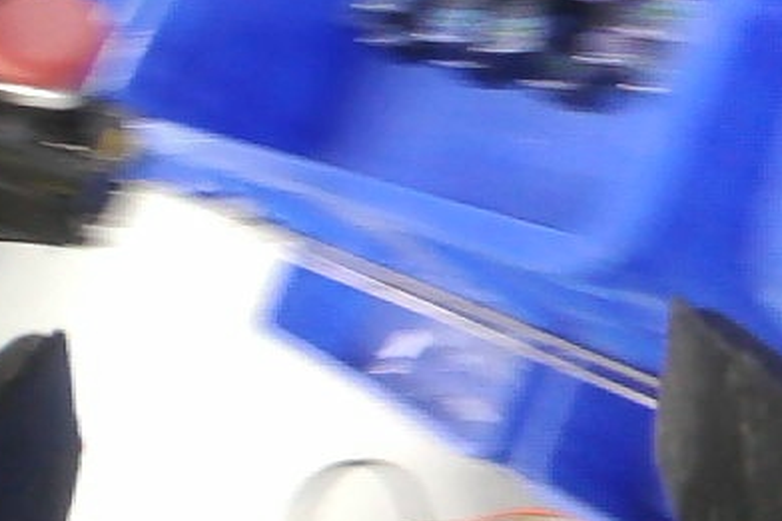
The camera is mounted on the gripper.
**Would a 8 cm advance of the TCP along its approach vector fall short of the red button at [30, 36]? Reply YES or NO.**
YES.

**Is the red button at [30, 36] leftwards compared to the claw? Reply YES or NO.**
YES.

